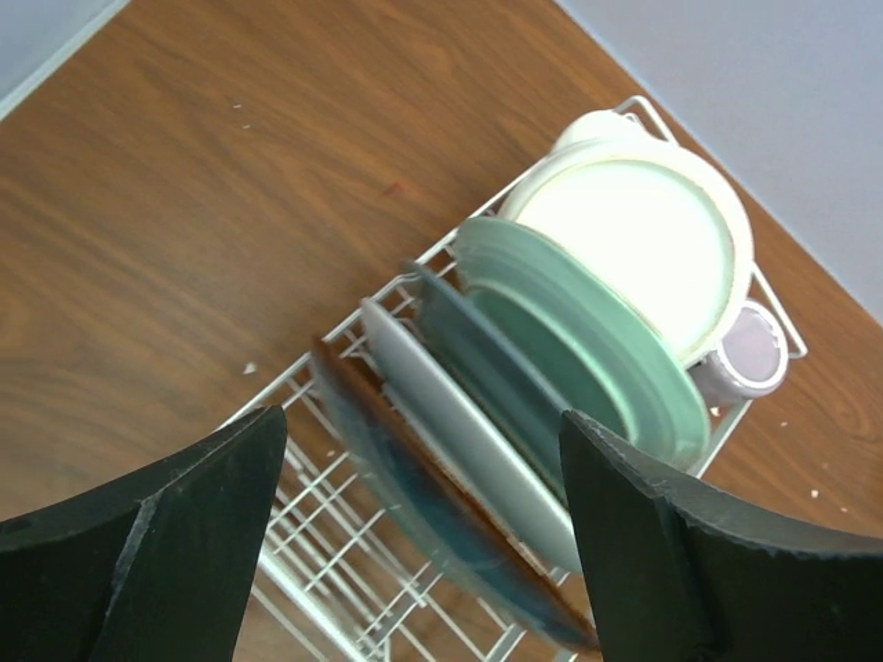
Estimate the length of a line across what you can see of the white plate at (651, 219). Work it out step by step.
Real span ≈ 16.3 cm
Opposite edges: (556, 151), (741, 301)
Span in pixels = sqrt((741 - 556)^2 + (301 - 151)^2) = 238 px
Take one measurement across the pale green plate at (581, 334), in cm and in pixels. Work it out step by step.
Real span ≈ 17.5 cm
Opposite edges: (469, 219), (699, 457)
Span in pixels = sqrt((699 - 469)^2 + (457 - 219)^2) = 331 px
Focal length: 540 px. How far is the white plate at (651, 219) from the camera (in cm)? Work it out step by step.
Distance from the camera = focal length * real span / span in pixels = 540 * 16.3 / 238 = 37.0 cm
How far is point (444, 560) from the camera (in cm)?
21.6
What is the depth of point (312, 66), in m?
0.444
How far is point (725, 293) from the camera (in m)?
0.367
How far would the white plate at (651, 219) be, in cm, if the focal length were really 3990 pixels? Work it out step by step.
Distance from the camera = focal length * real span / span in pixels = 3990 * 16.3 / 238 = 273.3 cm
